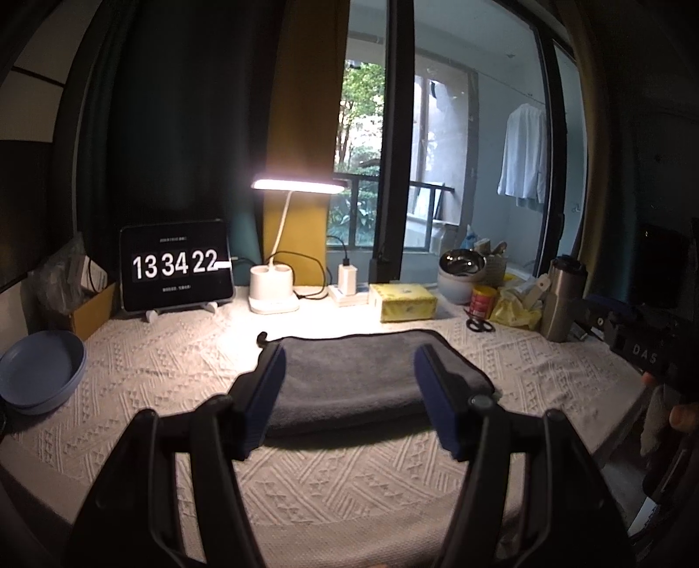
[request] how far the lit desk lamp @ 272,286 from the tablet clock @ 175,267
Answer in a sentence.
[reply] A string stretched from the lit desk lamp @ 272,286 to the tablet clock @ 175,267 would measure 213 millimetres.
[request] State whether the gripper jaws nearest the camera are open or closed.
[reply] The gripper jaws are open, with a wide gap between them.
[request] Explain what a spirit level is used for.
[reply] A spirit level is used to check whether a surface is perfectly horizontal or vertical.
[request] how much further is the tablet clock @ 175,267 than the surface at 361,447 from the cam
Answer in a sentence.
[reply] The distance from the camera to the tablet clock @ 175,267 exceeds that to the surface at 361,447 by 228 millimetres.
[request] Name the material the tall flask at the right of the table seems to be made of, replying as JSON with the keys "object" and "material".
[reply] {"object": "flask", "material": "metal"}
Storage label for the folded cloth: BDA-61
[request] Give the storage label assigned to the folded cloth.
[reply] BDA-61
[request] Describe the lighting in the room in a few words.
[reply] Dim, with a bright lamp and window daylight
